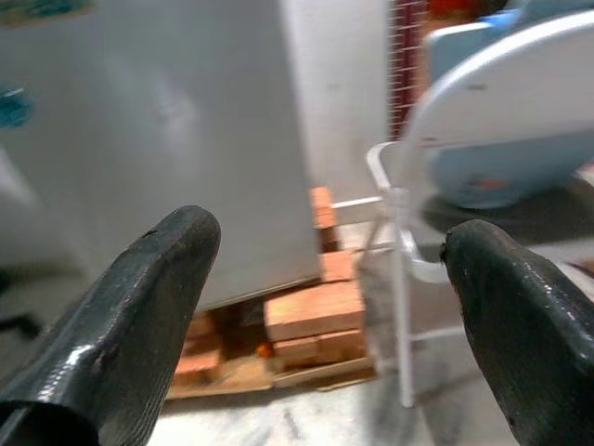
the bricks length = 21.1 cm
the bricks camera distance = 80.8 cm
the bricks grip opening = 10.1 cm
